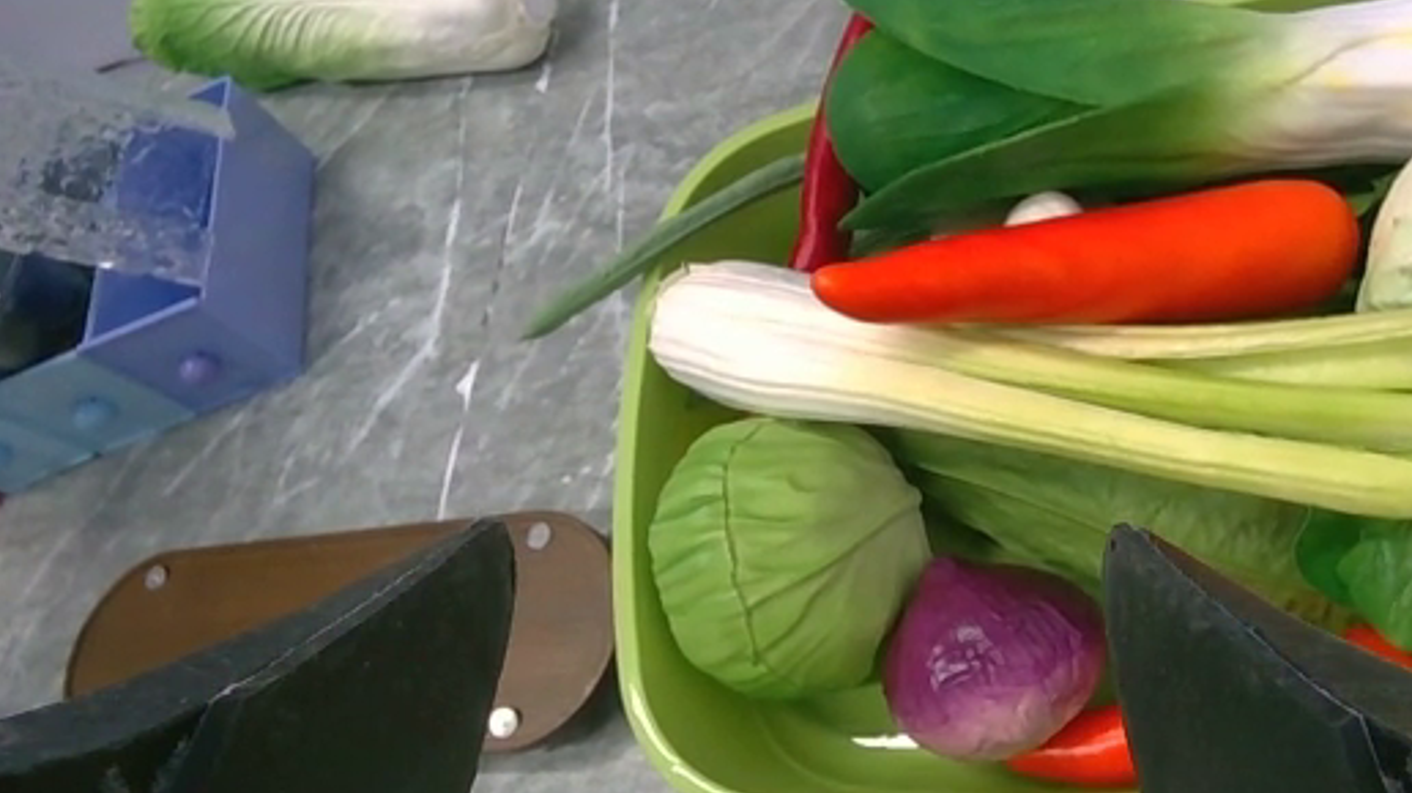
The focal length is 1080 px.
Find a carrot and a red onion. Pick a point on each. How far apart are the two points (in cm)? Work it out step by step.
Carrot: pixel (1273, 244), depth ≈ 33.5 cm
Red onion: pixel (994, 660), depth ≈ 32.4 cm
Difference in the image plane ≈ 15.5 cm
Depth difference = 33.5 − 32.4 = 1.1 cm
Total distance = √(difference in the image plane² + depth difference²) = √(15.5² + 1.1²) = 15.5 cm
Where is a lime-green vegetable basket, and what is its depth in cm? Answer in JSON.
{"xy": [830, 764], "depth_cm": 38.7}
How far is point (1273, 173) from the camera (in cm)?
37.3
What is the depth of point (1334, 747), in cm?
7.9
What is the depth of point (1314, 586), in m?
0.317
